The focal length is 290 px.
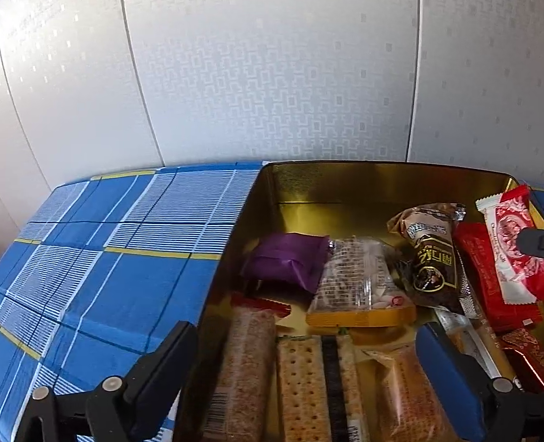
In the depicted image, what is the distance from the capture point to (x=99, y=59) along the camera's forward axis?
34.5cm

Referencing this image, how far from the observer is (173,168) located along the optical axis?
42.1cm

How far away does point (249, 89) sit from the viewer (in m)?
0.36

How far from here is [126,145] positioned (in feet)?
1.47

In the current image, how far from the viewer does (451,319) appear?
0.561 ft

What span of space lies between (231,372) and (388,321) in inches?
4.13

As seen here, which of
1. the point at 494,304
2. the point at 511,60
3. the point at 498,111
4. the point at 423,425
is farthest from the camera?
the point at 498,111

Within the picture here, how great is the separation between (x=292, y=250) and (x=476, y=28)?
356 mm

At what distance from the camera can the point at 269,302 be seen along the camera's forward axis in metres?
0.19

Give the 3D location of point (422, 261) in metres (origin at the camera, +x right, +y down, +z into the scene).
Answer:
(0.112, 0.029, 0.191)

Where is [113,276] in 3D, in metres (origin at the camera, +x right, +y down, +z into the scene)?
(-0.172, 0.055, 0.270)

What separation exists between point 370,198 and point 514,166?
11.32 inches

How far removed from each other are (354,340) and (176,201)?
272 mm

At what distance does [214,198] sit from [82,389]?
259 millimetres

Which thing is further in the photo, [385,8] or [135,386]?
[385,8]

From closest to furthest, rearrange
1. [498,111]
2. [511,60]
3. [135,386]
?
[135,386]
[511,60]
[498,111]

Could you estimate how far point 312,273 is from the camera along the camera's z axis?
0.20 m

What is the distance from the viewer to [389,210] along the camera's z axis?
0.932 ft

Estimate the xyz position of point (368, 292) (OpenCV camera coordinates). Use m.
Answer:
(0.063, 0.047, 0.177)

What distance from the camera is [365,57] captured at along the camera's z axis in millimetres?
301

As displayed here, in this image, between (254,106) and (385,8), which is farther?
(254,106)

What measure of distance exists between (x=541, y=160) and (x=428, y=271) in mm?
370
